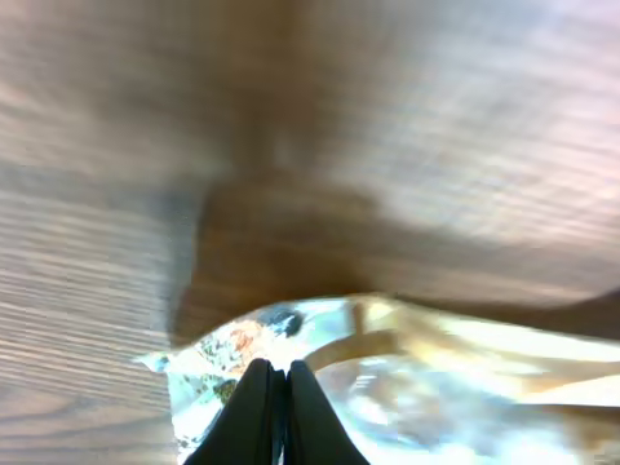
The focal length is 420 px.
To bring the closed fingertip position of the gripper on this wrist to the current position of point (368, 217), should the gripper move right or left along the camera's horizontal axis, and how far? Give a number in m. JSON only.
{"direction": "right", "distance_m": 0.023}

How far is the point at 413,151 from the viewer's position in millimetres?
100

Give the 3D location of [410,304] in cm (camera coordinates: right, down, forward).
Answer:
(2.8, 2.0, 12.2)

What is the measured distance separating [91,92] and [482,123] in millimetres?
89

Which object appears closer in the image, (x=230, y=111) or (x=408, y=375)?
(x=230, y=111)

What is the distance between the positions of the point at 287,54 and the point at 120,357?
0.359ft

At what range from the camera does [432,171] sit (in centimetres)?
10.2

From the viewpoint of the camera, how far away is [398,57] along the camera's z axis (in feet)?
0.294

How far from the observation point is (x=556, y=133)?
0.321ft

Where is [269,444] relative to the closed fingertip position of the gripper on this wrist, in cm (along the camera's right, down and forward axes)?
(0.2, 0.1, -2.6)

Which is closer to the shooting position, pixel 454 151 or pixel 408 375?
pixel 454 151

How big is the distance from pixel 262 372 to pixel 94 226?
0.208 ft

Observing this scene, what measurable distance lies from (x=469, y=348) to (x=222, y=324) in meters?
0.075

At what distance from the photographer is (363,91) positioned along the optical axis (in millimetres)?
93

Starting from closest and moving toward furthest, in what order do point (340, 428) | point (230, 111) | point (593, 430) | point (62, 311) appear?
point (340, 428)
point (230, 111)
point (62, 311)
point (593, 430)

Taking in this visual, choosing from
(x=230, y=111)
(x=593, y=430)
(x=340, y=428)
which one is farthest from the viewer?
(x=593, y=430)

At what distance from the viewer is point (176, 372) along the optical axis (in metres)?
0.136

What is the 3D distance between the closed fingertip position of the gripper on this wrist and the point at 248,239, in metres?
0.037

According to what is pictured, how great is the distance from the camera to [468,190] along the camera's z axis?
0.343 feet

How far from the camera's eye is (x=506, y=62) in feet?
0.296

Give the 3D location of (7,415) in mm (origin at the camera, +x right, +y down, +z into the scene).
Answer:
(-119, 72, 154)

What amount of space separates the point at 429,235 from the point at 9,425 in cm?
17.5

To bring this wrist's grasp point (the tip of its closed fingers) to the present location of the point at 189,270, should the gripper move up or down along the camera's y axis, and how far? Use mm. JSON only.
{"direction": "up", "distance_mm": 23}

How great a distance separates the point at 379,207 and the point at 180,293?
0.205 ft

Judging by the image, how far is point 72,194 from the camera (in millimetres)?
106

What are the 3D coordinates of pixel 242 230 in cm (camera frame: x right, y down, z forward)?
(-1.8, -0.1, 11.1)
